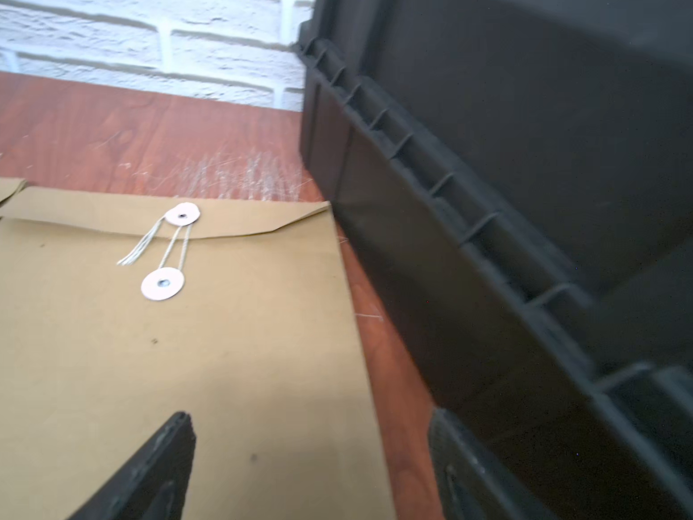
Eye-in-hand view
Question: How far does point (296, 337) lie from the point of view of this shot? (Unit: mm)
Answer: about 173 mm

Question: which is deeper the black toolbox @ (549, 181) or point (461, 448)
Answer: the black toolbox @ (549, 181)

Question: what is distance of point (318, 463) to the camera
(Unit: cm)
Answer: about 13.6 cm

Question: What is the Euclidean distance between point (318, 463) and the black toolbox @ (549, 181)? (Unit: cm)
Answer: about 13.9 cm

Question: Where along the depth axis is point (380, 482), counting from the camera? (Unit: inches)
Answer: about 5.5 in

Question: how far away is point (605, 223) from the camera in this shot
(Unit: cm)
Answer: about 9.6 cm

